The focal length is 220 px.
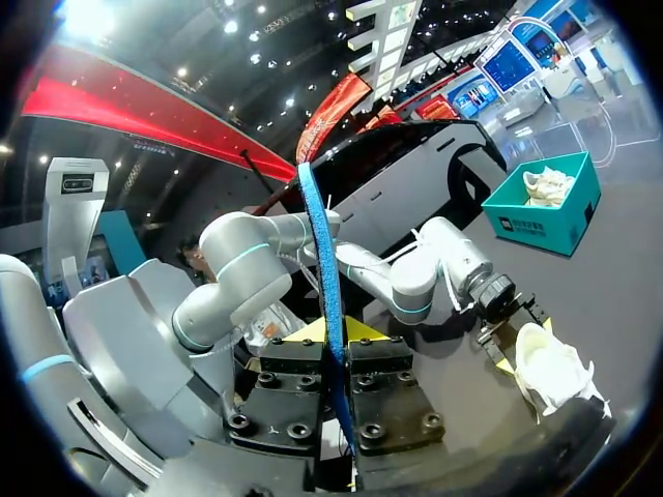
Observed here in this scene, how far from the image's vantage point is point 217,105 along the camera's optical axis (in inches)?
166.67

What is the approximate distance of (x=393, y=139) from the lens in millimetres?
2449

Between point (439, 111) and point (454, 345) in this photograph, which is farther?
point (439, 111)

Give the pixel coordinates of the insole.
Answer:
(330, 299)

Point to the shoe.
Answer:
[555,363]

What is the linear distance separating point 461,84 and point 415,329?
8.489 metres

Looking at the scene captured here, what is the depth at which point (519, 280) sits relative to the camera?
419 millimetres

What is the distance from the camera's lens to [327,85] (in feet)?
19.602

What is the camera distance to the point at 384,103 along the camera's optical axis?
6295 mm

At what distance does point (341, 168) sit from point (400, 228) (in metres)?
1.021

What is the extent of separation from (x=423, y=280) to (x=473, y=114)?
7.978m

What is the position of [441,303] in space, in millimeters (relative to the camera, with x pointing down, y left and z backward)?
(207, -344, -620)

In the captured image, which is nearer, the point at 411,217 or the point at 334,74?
the point at 411,217

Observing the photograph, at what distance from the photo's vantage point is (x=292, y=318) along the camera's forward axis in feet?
4.101

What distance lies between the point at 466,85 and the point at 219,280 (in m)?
8.767

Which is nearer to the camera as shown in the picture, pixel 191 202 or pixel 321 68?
pixel 321 68

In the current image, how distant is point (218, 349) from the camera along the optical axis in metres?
0.442

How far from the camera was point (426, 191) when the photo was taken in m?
2.472

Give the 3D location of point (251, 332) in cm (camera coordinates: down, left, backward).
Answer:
(50.7, 44.6, -105.0)
